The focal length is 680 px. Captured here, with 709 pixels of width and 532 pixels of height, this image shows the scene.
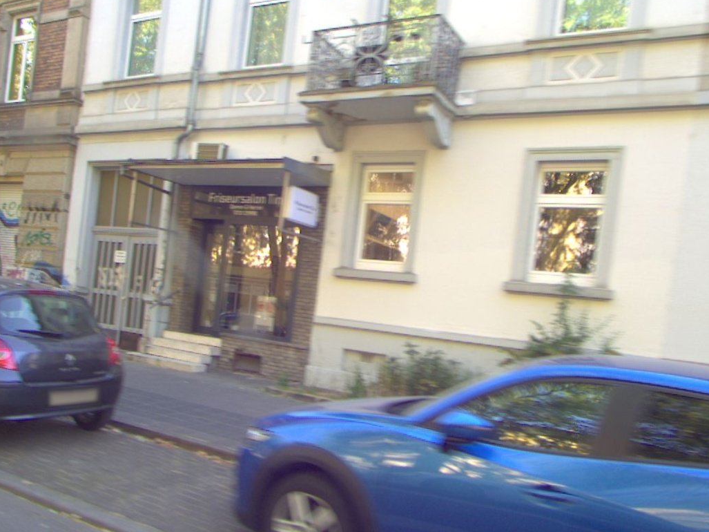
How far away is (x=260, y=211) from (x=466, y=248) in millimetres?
3965

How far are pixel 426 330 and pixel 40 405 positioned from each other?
6.01 meters

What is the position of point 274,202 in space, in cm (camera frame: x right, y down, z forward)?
(-143, -107, 1220)

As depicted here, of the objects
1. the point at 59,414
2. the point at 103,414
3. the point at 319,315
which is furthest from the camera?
the point at 319,315

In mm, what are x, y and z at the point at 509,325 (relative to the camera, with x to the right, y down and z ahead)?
(2259, 840, 9984)

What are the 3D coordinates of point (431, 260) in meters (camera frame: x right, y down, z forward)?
(1.19, -0.07, 10.70)

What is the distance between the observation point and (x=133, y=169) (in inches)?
477

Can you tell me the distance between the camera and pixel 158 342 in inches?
501

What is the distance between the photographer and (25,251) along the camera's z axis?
50.1ft

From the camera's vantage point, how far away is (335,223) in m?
11.6

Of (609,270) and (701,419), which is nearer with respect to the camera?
(701,419)

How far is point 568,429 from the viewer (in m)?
4.68

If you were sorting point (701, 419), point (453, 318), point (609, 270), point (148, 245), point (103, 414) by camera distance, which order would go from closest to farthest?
1. point (701, 419)
2. point (103, 414)
3. point (609, 270)
4. point (453, 318)
5. point (148, 245)

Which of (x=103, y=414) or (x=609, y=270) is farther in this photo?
(x=609, y=270)

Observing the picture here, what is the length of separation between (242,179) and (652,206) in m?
6.45

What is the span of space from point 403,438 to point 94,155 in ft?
41.6

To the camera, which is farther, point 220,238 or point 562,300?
point 220,238

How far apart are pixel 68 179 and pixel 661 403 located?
1418cm

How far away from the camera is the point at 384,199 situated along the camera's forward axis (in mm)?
11396

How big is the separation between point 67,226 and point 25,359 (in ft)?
31.9

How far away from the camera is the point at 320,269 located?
38.1 feet

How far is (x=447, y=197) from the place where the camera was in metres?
10.7

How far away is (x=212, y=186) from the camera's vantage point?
12977 millimetres
